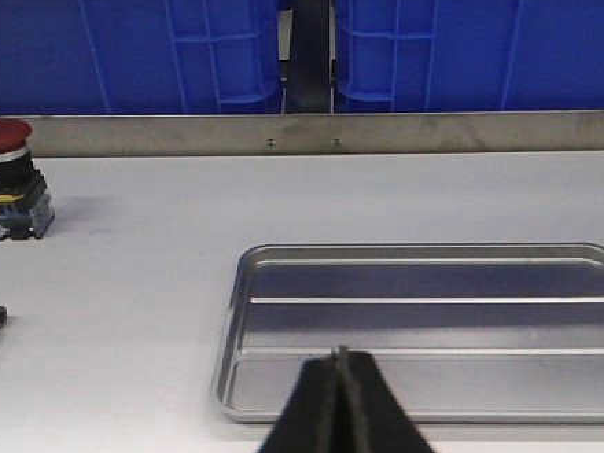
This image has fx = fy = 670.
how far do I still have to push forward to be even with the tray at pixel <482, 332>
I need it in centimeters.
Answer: 22.3
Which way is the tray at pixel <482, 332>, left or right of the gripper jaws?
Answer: right
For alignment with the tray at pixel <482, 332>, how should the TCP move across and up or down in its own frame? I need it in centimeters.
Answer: 8.3 right; 11.4 down
